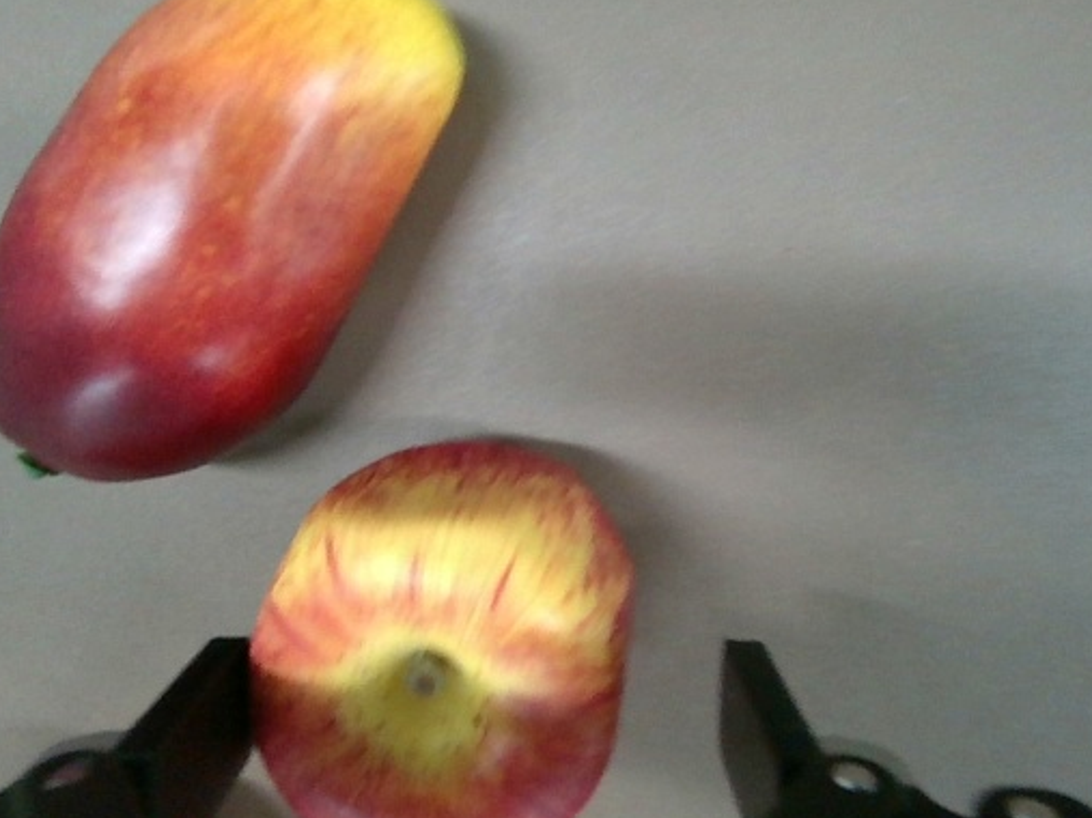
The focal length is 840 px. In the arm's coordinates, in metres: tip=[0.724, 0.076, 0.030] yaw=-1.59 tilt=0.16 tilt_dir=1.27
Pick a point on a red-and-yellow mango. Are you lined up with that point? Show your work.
Red-and-yellow mango: at (199, 218)
Going straight down, the gripper lands at: (486, 690)
Error right in the picture ~ -0.044 m
Error up in the picture ~ 0.091 m
Picture right, in the arm's axes = (cos(yaw), sin(yaw)) = (cos(-1.59), sin(-1.59)) = (-0.019, -1.000)
Picture up, in the arm's axes = (-sin(yaw), cos(yaw)) = (1.000, -0.019)
Move = error right * picture right + error up * picture up = -0.044 * (-0.019, -1.000) + 0.091 * (1.000, -0.019) = (0.092, 0.042) m
Target = tip + move = (0.724, 0.076) + (0.092, 0.042) = (0.816, 0.118) m
Distance to move = sqrt(0.092**2 + 0.042**2) = 0.101 m
Lined up (within 0.02 m)? 0.101 >= 0.02, so no
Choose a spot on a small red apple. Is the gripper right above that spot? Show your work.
Small red apple: at (440, 651)
Going straight down, the gripper lands at: (486, 690)
Error right in the picture ~ 0.001 m
Error up in the picture ~ 0.020 m
Picture right, in the arm's axes = (cos(yaw), sin(yaw)) = (cos(-1.59), sin(-1.59)) = (-0.019, -1.000)
Picture up, in the arm's axes = (-sin(yaw), cos(yaw)) = (1.000, -0.019)
Move = error right * picture right + error up * picture up = 0.001 * (-0.019, -1.000) + 0.020 * (1.000, -0.019) = (0.020, -0.001) m
Target = tip + move = (0.724, 0.076) + (0.020, -0.001) = (0.744, 0.075) m
Distance to move = sqrt(0.020**2 + (-0.001)**2) = 0.02002 m
Lined up (within 0.02 m)? 0.02002 >= 0.02, so no
